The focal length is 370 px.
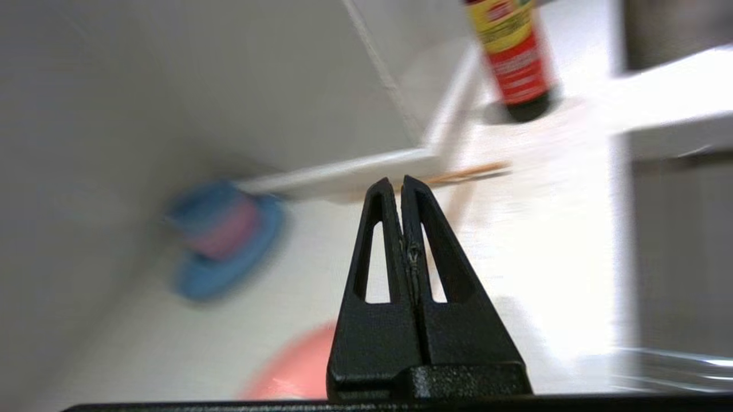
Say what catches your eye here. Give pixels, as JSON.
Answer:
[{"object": "bench", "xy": [544, 240]}]

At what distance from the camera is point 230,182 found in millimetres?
646

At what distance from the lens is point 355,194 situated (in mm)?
506

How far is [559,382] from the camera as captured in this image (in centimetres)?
19.5
